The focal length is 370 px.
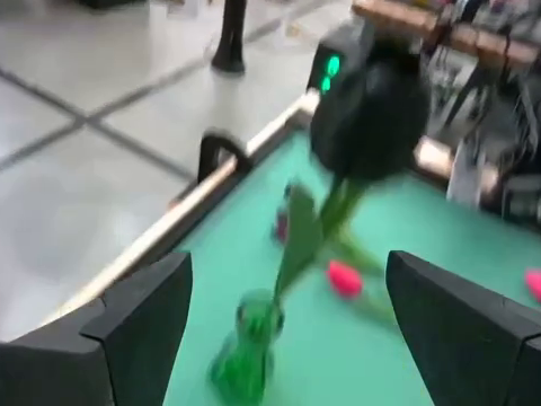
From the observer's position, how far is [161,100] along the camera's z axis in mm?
2278

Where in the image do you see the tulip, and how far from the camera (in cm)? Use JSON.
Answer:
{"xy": [371, 113], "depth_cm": 9.5}

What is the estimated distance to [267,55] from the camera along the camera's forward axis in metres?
2.96

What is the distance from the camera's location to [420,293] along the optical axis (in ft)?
0.29

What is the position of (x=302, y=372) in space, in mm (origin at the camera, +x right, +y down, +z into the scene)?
(33, 175, 375)

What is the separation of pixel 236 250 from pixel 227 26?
7.813 feet

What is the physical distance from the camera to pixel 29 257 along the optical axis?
1373 millimetres

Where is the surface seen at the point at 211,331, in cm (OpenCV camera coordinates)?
(-6.4, 13.7, 38.8)

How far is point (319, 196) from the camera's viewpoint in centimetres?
56.2

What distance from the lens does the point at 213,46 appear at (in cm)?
291.9

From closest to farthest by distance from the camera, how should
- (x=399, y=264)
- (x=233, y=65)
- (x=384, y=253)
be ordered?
(x=399, y=264), (x=384, y=253), (x=233, y=65)

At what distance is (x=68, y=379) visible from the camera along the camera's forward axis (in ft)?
0.15

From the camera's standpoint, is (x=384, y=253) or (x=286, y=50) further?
(x=286, y=50)

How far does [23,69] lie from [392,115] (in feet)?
9.27

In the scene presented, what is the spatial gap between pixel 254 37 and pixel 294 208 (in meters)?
3.36

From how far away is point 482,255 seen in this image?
1.730 ft

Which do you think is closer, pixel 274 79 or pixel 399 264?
pixel 399 264

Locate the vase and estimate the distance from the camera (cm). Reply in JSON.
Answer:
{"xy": [248, 355], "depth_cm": 30.4}

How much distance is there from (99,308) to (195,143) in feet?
6.66
